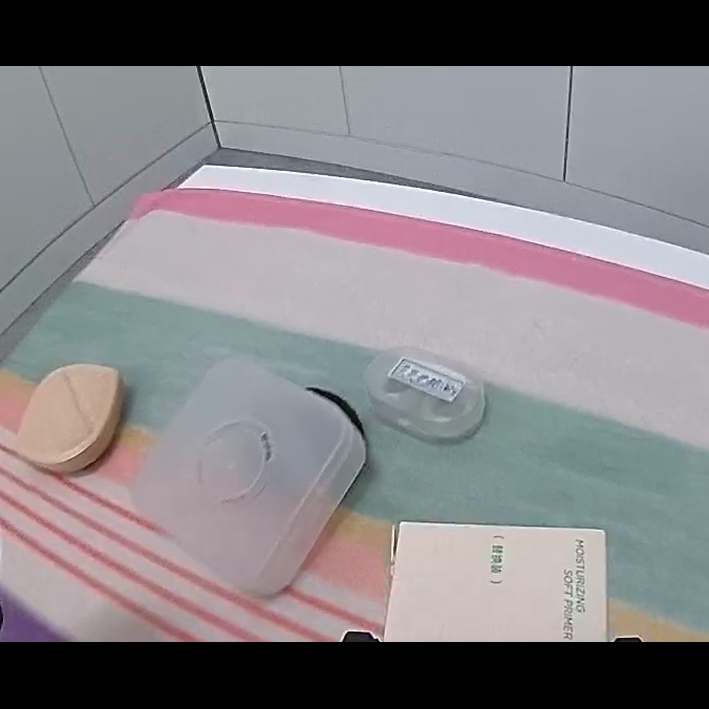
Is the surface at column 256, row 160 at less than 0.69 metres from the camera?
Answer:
no
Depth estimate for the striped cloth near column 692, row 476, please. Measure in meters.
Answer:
From the viewpoint of this photo, the striped cloth near column 692, row 476 is 0.252 metres away.
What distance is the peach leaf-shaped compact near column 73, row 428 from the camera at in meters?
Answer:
By my estimate, the peach leaf-shaped compact near column 73, row 428 is 0.319 metres from the camera.
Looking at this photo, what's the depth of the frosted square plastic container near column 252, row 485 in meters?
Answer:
Relative to the camera, the frosted square plastic container near column 252, row 485 sits at a depth of 0.249 metres.
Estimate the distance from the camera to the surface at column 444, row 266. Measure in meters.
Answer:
The range from the camera to the surface at column 444, row 266 is 0.372 metres.
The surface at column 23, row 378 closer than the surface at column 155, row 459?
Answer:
no
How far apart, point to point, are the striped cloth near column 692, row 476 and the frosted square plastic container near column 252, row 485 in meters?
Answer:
The striped cloth near column 692, row 476 and the frosted square plastic container near column 252, row 485 sit about 0.189 metres from each other.
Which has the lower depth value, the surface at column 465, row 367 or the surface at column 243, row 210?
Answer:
Out of the surface at column 465, row 367 and the surface at column 243, row 210, closest to the camera is the surface at column 465, row 367.
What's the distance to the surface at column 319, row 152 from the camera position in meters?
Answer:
Seen from the camera, the surface at column 319, row 152 lies at a depth of 1.452 metres.
